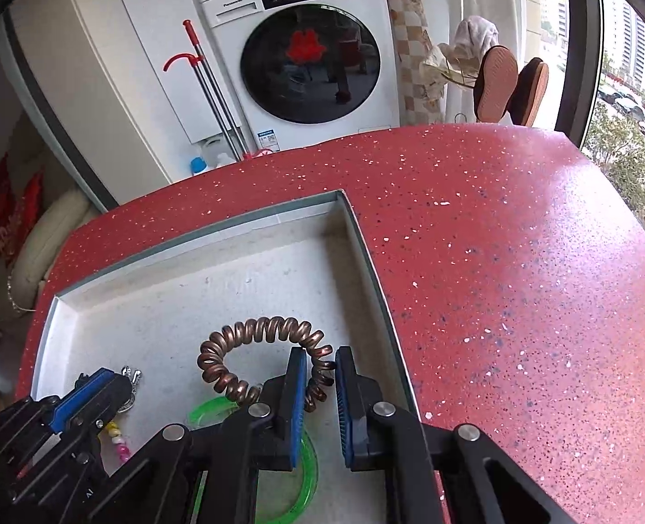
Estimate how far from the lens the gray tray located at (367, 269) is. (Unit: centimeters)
13.3
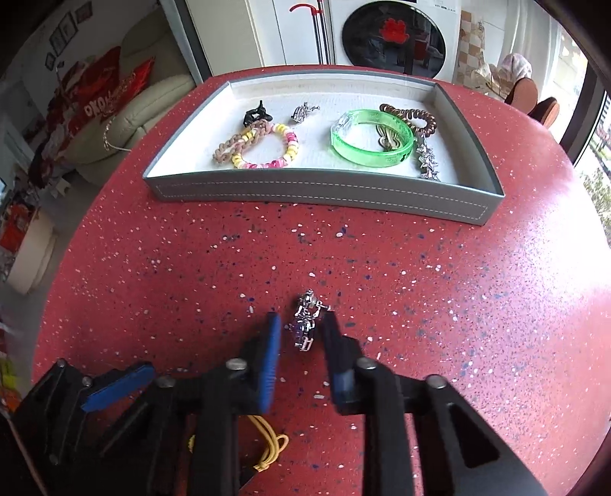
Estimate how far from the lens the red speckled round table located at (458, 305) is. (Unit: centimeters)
12.2
